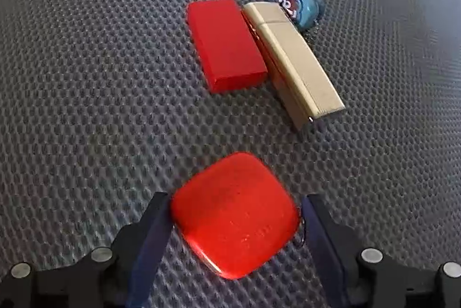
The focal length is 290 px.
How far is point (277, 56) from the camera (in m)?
0.172
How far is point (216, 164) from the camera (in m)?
0.120
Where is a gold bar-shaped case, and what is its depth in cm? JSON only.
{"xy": [291, 64], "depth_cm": 16.8}
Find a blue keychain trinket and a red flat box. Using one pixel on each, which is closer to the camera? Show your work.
Blue keychain trinket: at (293, 3), depth ≈ 18.9 cm
Red flat box: at (224, 45), depth ≈ 16.9 cm
Comparison: 16.9 < 18.9
Closer: red flat box
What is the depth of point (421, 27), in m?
0.281
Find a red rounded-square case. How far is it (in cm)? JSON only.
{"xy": [236, 214], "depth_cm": 10.9}
